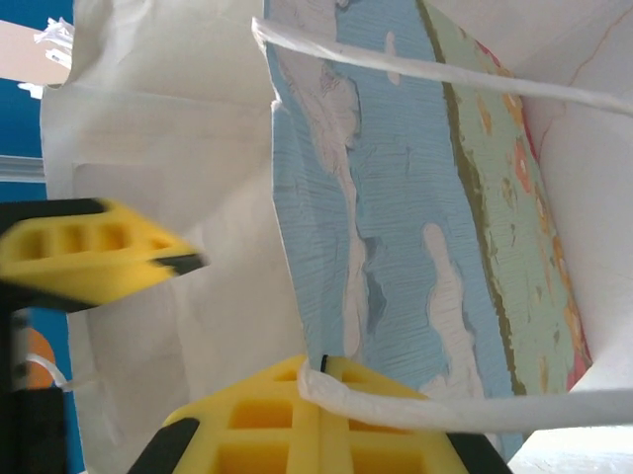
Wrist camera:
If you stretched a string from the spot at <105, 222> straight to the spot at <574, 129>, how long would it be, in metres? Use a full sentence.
In the real scene, the spot at <105, 222> and the spot at <574, 129> are separated by 0.280 meters, point to point.

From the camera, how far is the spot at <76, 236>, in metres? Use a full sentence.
The estimated depth of the spot at <76, 236> from the camera is 0.136 meters.

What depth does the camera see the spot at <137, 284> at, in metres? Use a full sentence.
From where the picture was taken, the spot at <137, 284> is about 0.160 meters away.

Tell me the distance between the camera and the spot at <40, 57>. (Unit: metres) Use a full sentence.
Looking through the camera, the spot at <40, 57> is about 0.625 meters away.

